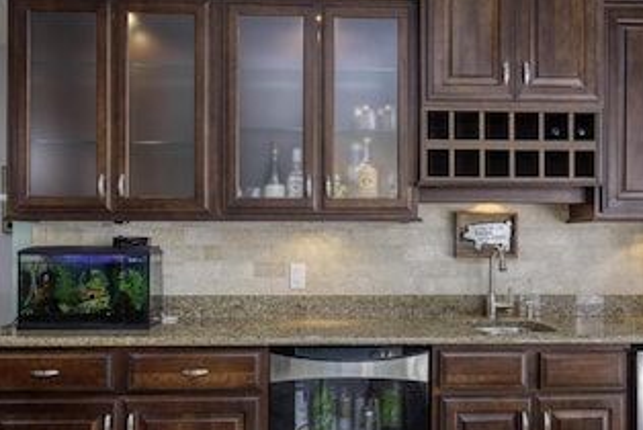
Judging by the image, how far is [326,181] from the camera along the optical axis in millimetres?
2996

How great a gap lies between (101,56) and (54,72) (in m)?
0.21

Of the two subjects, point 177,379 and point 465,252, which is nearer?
point 177,379

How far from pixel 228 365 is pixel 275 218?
0.66 m

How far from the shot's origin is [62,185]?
2998 millimetres

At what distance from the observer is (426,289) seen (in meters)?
3.32

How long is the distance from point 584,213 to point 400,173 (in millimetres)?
901

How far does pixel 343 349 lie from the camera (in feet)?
8.80

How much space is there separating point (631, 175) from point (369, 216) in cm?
118

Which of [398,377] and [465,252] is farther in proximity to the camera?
[465,252]

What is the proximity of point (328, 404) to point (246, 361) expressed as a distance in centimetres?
36

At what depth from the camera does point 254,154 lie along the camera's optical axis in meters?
3.02

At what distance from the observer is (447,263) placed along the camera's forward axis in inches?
131

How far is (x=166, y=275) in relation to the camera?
131 inches

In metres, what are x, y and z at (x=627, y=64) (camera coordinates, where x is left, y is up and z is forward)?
(-1.35, 0.66, 3.06)

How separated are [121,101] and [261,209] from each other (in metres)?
0.73

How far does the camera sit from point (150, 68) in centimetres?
302

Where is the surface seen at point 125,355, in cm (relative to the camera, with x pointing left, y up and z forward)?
(73, -53, 268)

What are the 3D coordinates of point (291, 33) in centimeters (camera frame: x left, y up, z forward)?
(12, 76, 302)

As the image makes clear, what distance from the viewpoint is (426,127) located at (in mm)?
2976
